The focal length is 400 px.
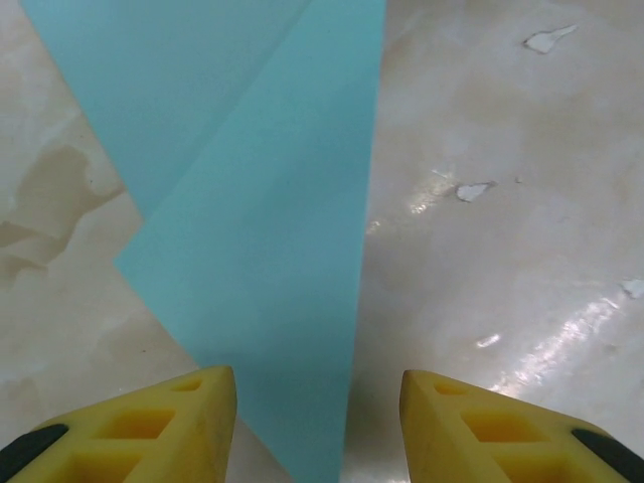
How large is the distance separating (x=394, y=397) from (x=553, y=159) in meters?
0.085

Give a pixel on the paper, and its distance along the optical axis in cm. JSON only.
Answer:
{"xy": [273, 220], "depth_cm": 11.9}

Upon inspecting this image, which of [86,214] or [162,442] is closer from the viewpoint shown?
[162,442]

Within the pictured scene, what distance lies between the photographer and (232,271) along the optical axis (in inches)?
4.66

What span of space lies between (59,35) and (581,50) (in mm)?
163

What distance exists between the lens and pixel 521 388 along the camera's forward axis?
0.113m

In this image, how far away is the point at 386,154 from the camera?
4.69 inches

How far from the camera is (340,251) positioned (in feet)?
0.386

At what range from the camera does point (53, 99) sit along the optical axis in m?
0.125

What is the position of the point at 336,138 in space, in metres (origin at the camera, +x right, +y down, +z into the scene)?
(0.006, -0.032, 0.120)

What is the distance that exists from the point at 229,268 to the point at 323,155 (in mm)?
44

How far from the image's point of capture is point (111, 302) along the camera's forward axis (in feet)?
0.392

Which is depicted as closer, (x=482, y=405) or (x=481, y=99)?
(x=482, y=405)

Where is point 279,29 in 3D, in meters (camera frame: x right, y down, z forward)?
(-0.011, -0.067, 0.123)

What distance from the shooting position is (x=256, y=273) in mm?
118

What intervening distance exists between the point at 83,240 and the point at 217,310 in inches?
1.87

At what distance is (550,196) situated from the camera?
116 millimetres

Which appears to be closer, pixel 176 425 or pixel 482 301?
pixel 176 425
